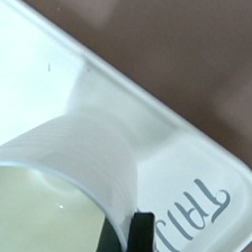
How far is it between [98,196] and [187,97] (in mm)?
108

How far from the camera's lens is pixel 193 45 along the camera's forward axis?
0.720 ft

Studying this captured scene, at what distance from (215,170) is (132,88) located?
0.214ft

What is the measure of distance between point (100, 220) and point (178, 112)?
68 mm

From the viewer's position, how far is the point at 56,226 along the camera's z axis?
0.704ft

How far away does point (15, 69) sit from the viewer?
0.240m

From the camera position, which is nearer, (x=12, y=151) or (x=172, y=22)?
(x=12, y=151)

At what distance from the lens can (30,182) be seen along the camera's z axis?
0.220m

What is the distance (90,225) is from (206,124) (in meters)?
0.079

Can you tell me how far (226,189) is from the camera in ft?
0.801

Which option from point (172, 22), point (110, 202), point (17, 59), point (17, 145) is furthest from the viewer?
point (17, 59)

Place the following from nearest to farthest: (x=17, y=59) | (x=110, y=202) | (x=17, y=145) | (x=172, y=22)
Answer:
(x=110, y=202)
(x=17, y=145)
(x=172, y=22)
(x=17, y=59)

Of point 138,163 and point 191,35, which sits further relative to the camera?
point 138,163

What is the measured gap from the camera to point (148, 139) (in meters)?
0.242

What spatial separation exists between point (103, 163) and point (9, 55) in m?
0.098

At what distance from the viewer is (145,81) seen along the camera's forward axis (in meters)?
0.232

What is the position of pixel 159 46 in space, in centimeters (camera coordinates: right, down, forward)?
(1.7, -4.1, 22.3)

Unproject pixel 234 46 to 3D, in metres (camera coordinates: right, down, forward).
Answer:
(0.055, -0.040, 0.216)

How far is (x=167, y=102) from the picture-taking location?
9.23 inches

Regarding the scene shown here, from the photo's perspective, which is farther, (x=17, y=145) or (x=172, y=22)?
(x=172, y=22)

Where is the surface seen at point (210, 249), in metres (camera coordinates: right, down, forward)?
(0.050, 0.071, 0.259)

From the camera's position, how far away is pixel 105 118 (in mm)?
241

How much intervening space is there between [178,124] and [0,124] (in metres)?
0.102
